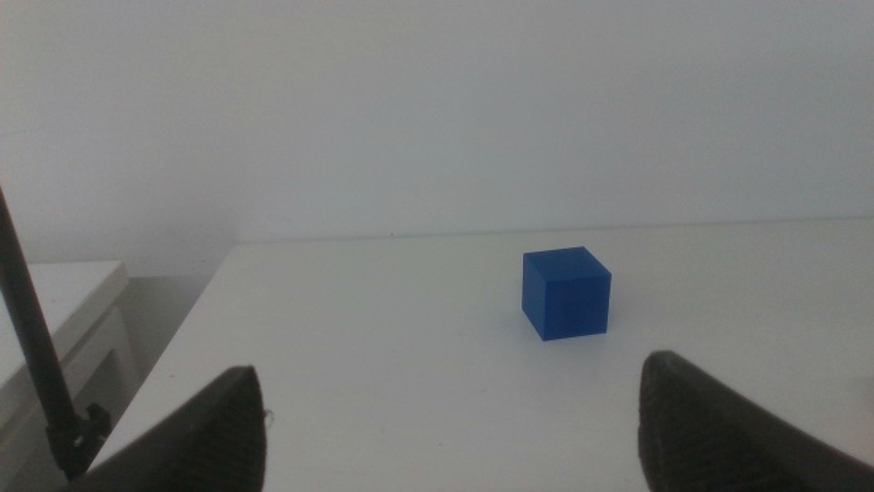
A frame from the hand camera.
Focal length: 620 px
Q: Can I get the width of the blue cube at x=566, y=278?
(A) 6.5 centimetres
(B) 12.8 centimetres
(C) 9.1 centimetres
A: A
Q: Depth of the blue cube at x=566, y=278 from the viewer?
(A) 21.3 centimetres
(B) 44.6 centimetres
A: B
